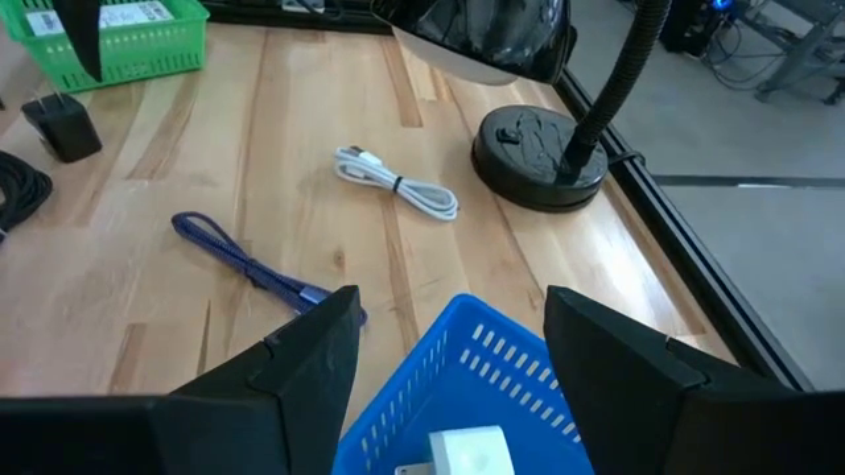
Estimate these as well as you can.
Input: If the lamp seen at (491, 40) were shoved straight toward the small black plug block seen at (54, 112), which way would it slide in the camera's view, left or right?
Output: left
Input: Wedging a spacer between the small black plug block seen at (54, 112) and the lamp, should it be placed just left or right of the lamp in the image?
Output: left
Input: A graduated filter darkens the photo progressively toward its bottom edge. Which of the lamp or the small black plug block seen at (54, 112) gets darkened more?
Output: the small black plug block
